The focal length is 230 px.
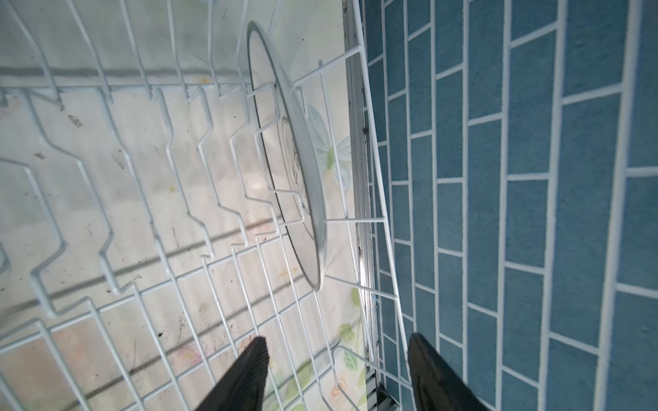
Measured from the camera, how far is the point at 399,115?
35.8 cm

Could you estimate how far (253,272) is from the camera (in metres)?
0.267

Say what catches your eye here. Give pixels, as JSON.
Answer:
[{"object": "standing round plate", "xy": [295, 159]}]

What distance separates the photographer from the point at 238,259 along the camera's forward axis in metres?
0.256

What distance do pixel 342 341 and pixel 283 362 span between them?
9.8 cm

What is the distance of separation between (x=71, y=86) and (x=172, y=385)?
254mm

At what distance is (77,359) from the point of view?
18.6 cm

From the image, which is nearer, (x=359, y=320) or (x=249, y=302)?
(x=249, y=302)

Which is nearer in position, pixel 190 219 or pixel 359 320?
pixel 190 219

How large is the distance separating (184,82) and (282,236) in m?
0.174

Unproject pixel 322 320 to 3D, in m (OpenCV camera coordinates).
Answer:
(-0.017, 0.139, 0.326)

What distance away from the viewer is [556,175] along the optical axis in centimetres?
22.5

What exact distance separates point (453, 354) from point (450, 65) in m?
0.372

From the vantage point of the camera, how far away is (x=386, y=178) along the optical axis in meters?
0.398

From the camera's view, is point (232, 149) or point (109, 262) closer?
point (109, 262)

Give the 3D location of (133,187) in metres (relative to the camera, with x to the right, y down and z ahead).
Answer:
(-0.173, -0.023, 0.199)

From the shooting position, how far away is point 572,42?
20.7 cm

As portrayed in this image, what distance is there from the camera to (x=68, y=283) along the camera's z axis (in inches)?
7.09
